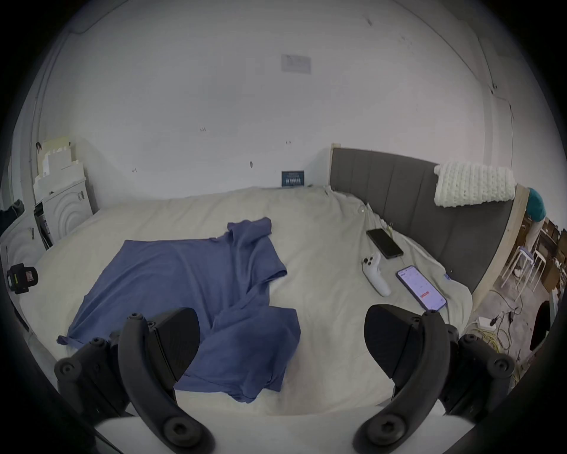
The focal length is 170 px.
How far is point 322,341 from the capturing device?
258 mm

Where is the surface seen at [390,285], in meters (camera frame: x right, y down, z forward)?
(0.277, 0.151, 0.362)

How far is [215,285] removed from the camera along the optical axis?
14.29 inches

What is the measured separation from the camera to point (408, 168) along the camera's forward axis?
476 mm

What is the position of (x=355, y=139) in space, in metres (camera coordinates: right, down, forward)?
(0.590, -0.716, 1.183)

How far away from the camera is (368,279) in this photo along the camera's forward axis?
0.387 m

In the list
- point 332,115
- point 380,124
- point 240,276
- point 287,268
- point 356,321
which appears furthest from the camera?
point 380,124

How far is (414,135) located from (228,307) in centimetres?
204.0

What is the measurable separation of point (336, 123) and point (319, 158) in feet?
1.036

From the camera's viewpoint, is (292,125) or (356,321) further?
(292,125)

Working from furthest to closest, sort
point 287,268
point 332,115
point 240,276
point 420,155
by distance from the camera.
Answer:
point 420,155, point 332,115, point 287,268, point 240,276

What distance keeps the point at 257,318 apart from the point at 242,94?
127.1cm

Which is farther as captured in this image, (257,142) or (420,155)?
(420,155)

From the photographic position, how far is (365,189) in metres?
0.760

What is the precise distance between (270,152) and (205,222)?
0.735m

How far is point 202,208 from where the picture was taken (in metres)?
0.817

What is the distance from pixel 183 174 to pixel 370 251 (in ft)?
4.142

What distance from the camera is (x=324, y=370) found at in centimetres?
20.8

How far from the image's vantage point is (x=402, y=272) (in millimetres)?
388

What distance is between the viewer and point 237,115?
97.0 cm

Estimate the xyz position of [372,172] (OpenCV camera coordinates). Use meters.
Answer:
(0.418, -0.253, 0.691)

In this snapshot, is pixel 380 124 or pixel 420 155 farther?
pixel 420 155

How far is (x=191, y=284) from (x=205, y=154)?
101.3 centimetres
